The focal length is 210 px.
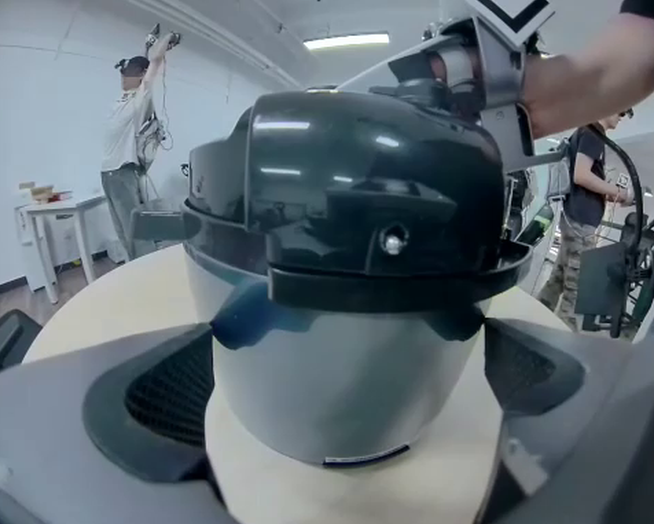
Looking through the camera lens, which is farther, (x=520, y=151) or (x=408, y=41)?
(x=408, y=41)

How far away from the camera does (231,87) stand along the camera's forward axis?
259.1cm

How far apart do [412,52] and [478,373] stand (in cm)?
33.9

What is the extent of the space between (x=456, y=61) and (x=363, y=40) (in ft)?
10.730

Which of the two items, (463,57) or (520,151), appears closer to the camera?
(463,57)

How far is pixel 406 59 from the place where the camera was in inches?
3.16

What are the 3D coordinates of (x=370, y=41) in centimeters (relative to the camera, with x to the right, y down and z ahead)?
(45.2, -288.8, 178.0)

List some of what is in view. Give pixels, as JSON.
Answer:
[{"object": "black lid", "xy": [352, 189]}]

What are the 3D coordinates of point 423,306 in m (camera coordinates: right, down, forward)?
(0.033, 0.016, 0.067)

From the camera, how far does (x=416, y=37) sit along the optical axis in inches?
80.29

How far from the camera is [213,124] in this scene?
2.627m

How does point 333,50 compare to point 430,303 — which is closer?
point 430,303

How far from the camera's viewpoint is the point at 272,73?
2.747 meters

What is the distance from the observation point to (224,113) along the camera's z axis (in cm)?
270.4

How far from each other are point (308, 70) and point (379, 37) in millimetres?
2150

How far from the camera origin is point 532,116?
0.265 ft

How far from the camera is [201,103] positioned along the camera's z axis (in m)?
2.309
